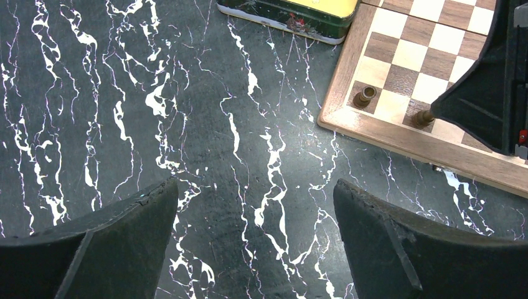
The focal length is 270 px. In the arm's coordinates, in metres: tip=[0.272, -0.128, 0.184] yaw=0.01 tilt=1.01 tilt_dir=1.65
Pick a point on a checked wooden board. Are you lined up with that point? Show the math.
Checked wooden board: at (414, 42)
Going straight down, the gripper lands at: (271, 185)
Gap right in the image ≈ 0.159 m
Gap up in the image ≈ 0.154 m
Image right, in the arm's axes = (cos(yaw), sin(yaw)) = (cos(0.01), sin(0.01)) = (1.000, 0.010)
Image up, in the arm's axes = (-sin(yaw), cos(yaw)) = (-0.010, 1.000)
Move = gap right * image right + gap up * image up = 0.159 * (1.000, 0.010) + 0.154 * (-0.010, 1.000) = (0.157, 0.156) m
Goal = tip + move = (0.272, -0.128) + (0.157, 0.156) = (0.429, 0.028) m
Length of the move = sqrt(0.157^2 + 0.156^2) = 0.221 m
Lined up (within 0.02 m)? 0.221 >= 0.02, so no
